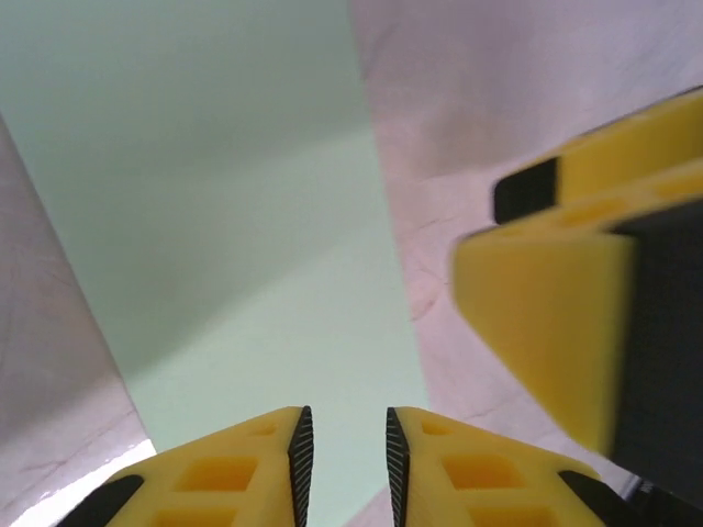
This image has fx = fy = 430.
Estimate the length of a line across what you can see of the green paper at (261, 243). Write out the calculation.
Physical size ≈ 9.4 cm
Endpoints: (79, 281), (388, 218)
Apparent size = √((388 - 79)² + (281 - 218)²) = 315 px
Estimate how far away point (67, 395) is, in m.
0.099
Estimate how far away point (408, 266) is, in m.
0.160
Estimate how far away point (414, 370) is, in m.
0.169
